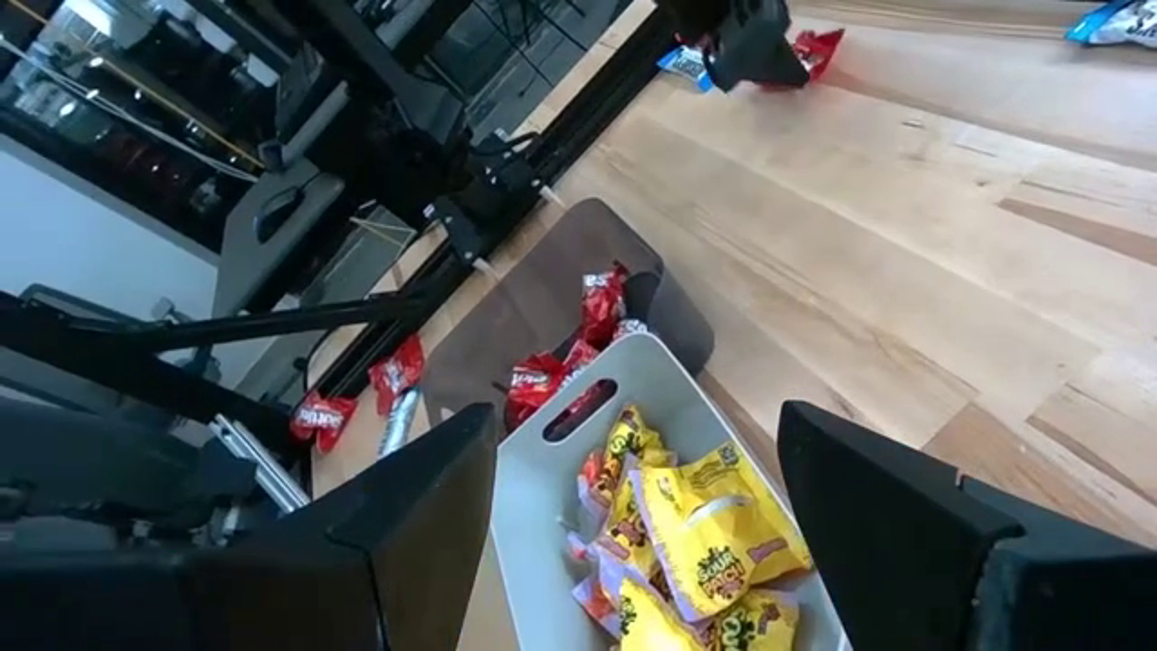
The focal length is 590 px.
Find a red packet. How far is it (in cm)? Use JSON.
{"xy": [322, 415], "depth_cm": 65.5}
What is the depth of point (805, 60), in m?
0.482
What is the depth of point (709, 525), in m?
0.299
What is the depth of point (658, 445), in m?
0.366
